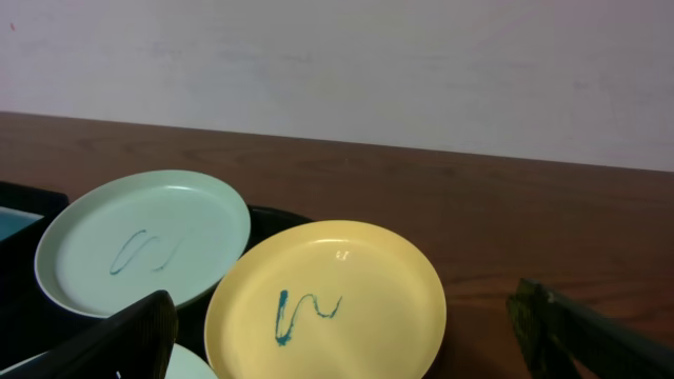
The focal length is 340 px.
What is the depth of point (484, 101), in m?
0.553
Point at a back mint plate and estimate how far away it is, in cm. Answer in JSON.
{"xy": [142, 253], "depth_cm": 32.6}
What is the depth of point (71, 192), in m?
0.436
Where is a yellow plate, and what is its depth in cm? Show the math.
Position in the image: (328, 300)
Endpoints: (212, 299), (444, 299)
Size in the image = 444 - 212 = 232 px
True size ≈ 18.2 cm
Depth = focal length · true size / size in the image = 340 · 18.2 / 232 = 26.7 cm
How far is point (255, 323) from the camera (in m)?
0.268
